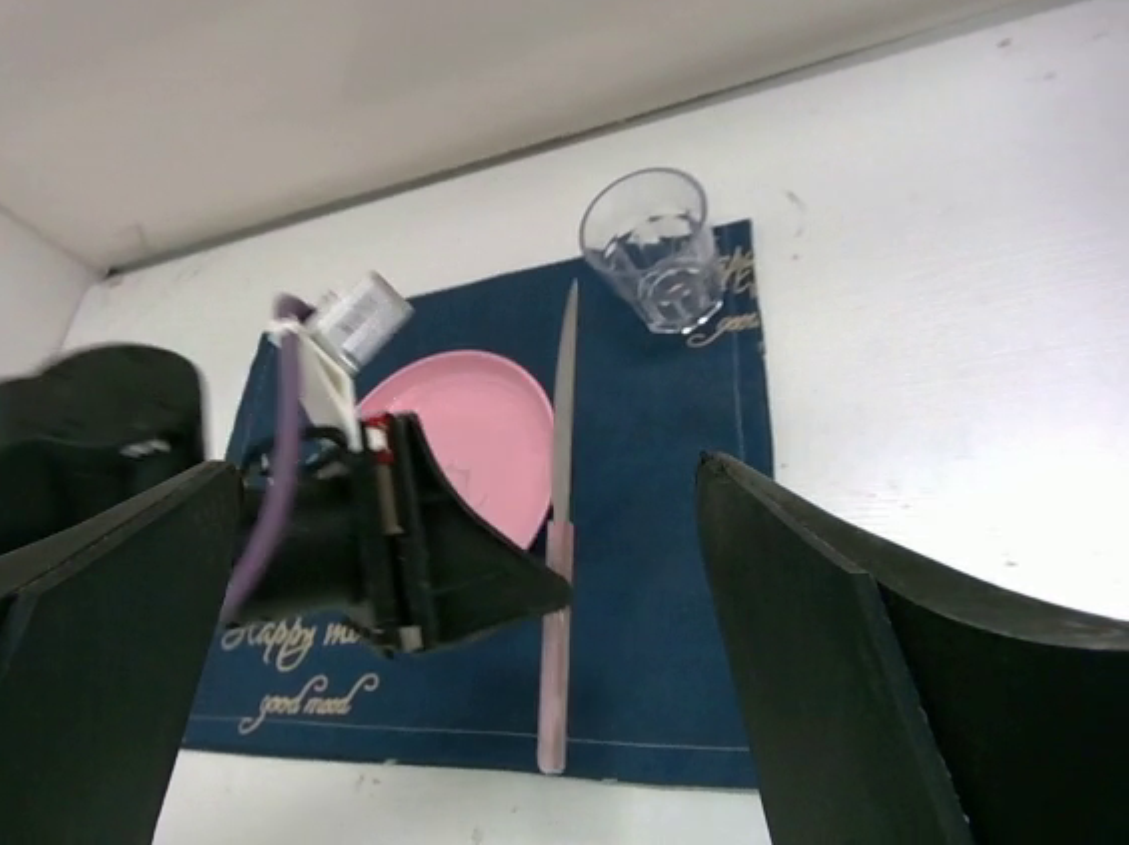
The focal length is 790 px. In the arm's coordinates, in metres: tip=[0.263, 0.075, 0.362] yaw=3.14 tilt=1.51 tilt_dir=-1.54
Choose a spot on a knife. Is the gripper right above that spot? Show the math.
Knife: at (554, 684)
Going straight down, the gripper lands at: (794, 763)
Offset right in the picture ≈ -0.091 m
Offset up in the picture ≈ 0.030 m
Picture right, in the arm's axes = (cos(yaw), sin(yaw)) = (cos(3.14), sin(3.14)) = (-1.000, 0.002)
Picture up, in the arm's axes = (-sin(yaw), cos(yaw)) = (-0.002, -1.000)
Move = offset right × picture right + offset up × picture up = -0.091 × (-1.000, 0.002) + 0.030 × (-0.002, -1.000) = (0.091, -0.030) m
Goal = tip + move = (0.263, 0.075) + (0.091, -0.030) = (0.354, 0.045) m
Length of the move = √(0.091² + (-0.030)²) = 0.096 m
Lined up (within 0.02 m)? 0.096 ≥ 0.02, so no
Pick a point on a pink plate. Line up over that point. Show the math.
Pink plate: at (482, 406)
Going straight down, the gripper lands at: (794, 763)
Offset right in the picture ≈ -0.165 m
Offset up in the picture ≈ 0.254 m
Picture right, in the arm's axes = (cos(yaw), sin(yaw)) = (cos(3.14), sin(3.14)) = (-1.000, 0.002)
Picture up, in the arm's axes = (-sin(yaw), cos(yaw)) = (-0.002, -1.000)
Move = offset right × picture right + offset up × picture up = -0.165 × (-1.000, 0.002) + 0.254 × (-0.002, -1.000) = (0.164, -0.254) m
Goal = tip + move = (0.263, 0.075) + (0.164, -0.254) = (0.427, -0.179) m
Length of the move = √(0.164² + (-0.254)²) = 0.302 m
Lined up already (within 0.02 m)? 0.302 ≥ 0.02, so no
